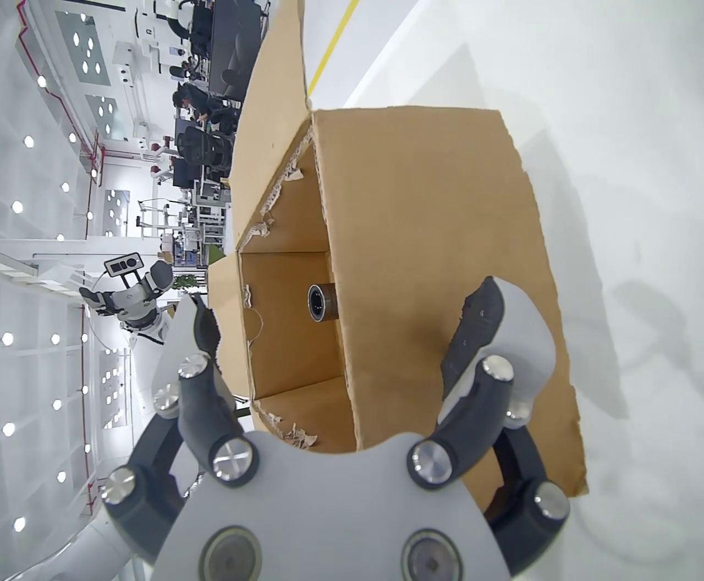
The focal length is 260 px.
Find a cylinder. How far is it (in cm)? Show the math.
Position in the image: (318, 303)
Edge pixels: (320, 283), (324, 321)
Span in pixels = √((324 − 320)² + (321 − 283)²) = 38 px
Actual span ≈ 4.8 cm
Depth = focal length × actual span ÷ span in pixels = 260 × 4.8 ÷ 38 = 32.8 cm
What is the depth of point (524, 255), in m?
0.142
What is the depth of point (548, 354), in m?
0.074
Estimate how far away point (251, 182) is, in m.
0.269
